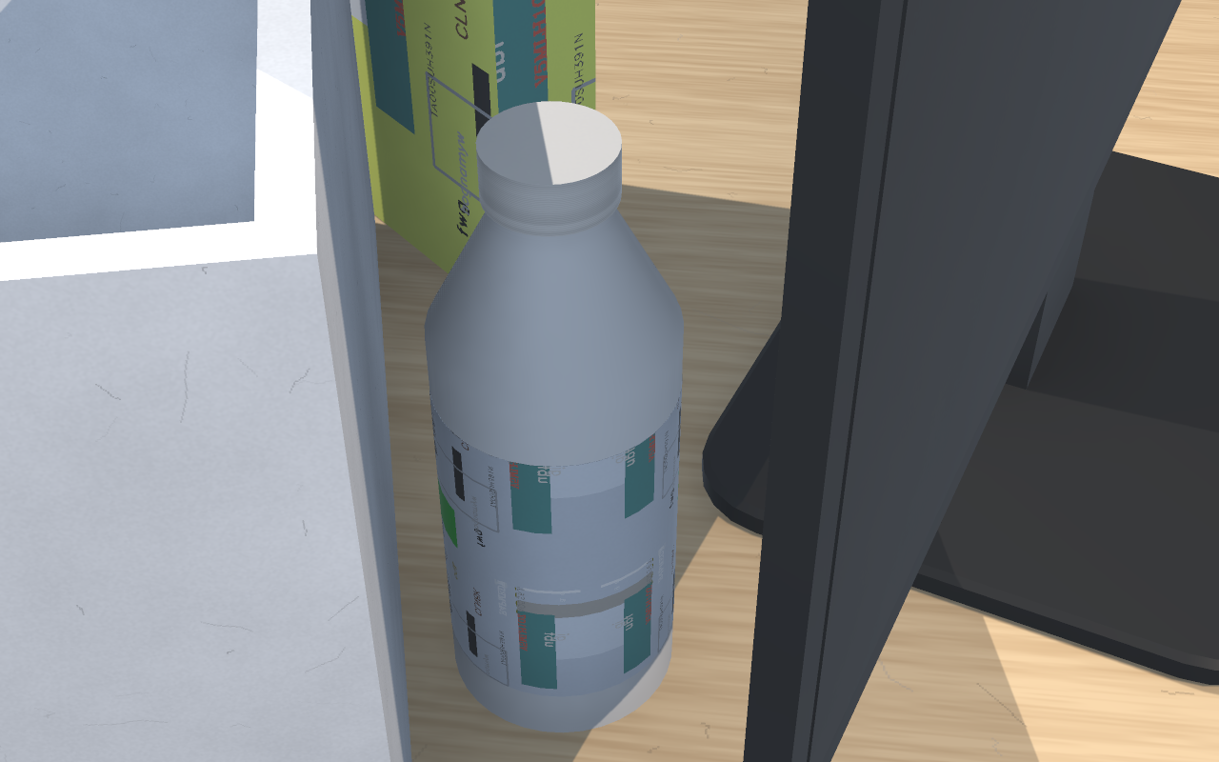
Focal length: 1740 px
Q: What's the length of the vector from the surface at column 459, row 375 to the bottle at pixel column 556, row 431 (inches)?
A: 1.0 inches
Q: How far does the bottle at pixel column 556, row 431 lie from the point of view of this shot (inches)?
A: 14.7 inches
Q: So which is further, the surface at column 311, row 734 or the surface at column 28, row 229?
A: the surface at column 28, row 229
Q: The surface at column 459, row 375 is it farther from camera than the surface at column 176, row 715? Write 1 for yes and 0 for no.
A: 1
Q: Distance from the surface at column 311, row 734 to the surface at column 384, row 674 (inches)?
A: 0.8 inches
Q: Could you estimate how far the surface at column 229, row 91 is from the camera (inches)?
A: 21.7 inches
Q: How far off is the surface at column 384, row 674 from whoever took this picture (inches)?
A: 12.7 inches
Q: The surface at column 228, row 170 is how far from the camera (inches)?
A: 22.5 inches
